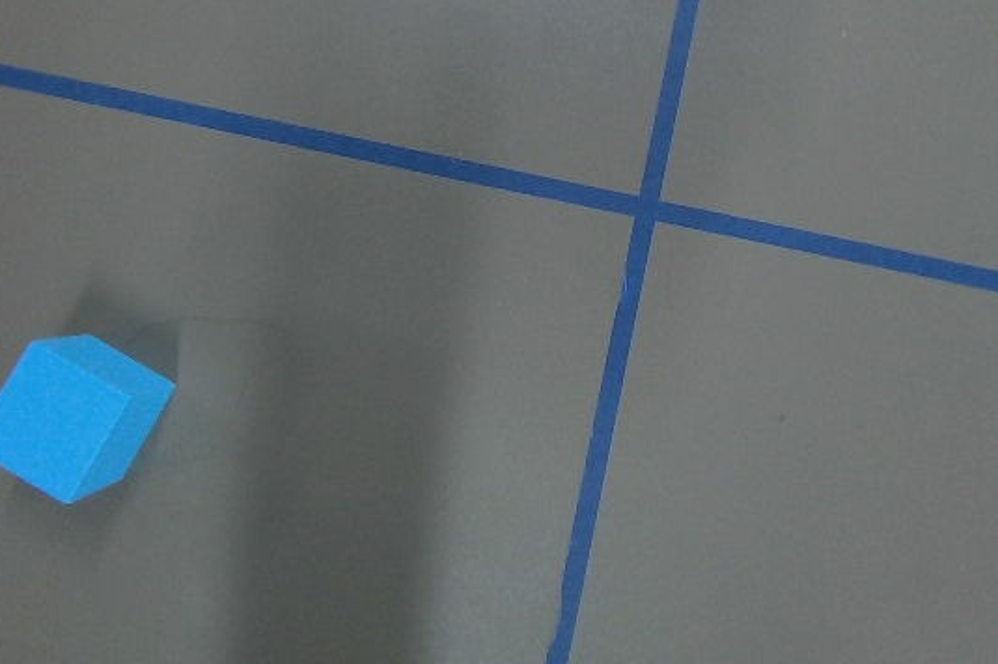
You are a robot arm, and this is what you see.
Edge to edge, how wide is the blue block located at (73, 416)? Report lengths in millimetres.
61 mm.

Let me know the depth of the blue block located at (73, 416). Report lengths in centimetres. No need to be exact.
35 cm.

